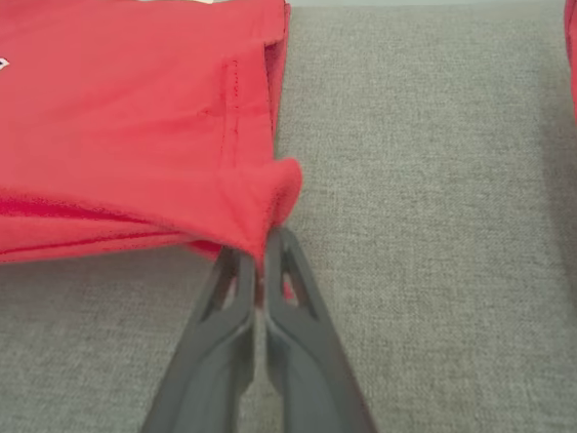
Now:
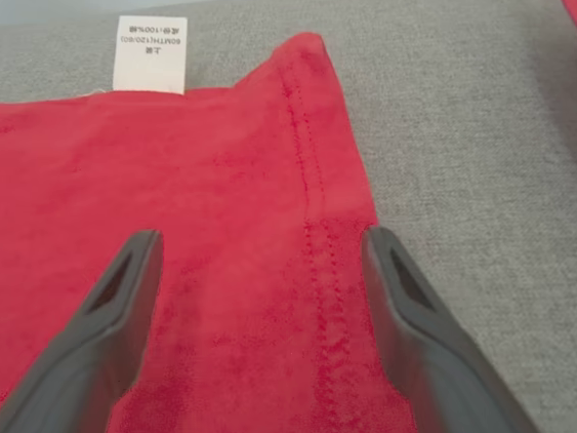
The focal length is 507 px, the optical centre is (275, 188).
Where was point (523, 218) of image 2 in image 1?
[500, 326]
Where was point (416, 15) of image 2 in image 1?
[433, 63]
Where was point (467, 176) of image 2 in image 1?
[454, 271]
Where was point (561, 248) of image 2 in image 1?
[531, 366]
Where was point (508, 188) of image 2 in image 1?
[492, 289]
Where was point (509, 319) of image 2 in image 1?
out of view
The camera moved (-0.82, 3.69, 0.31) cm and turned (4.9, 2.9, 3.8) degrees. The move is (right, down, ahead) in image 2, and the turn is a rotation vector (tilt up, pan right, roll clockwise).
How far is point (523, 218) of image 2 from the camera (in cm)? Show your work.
Same point in image 1: (500, 326)
Lens distortion: small
Without the rotation = (500, 326) rotated by (-4.9, -2.9, -3.8) degrees = (485, 356)
Disparity in y = 356 - 218 = 138 px
Pixels from centre = 356 - 188 = 168 px
Depth = (focal length * move down - pixels from centre * move ahead) / disparity = (507 * 3.69 - 168 * 0.31) / 138 = (1870.83 - 52.08) / 138 = 1818.75 / 138 = 13.2 cm
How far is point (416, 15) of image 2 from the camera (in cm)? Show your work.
Same point in image 1: (433, 63)
Lens distortion: small
Without the rotation = (433, 63) rotated by (-4.9, -2.9, -3.8) degrees = (396, 101)
Disparity in y = 101 - 15 = 86 px
Pixels from centre = 101 - 188 = -87 px
Depth = (focal length * move down - pixels from centre * move ahead) / disparity = (507 * 3.69 - (-87) * 0.31) / 86 = (1870.83 - (-26.97)) / 86 = 1897.8 / 86 = 22.1 cm
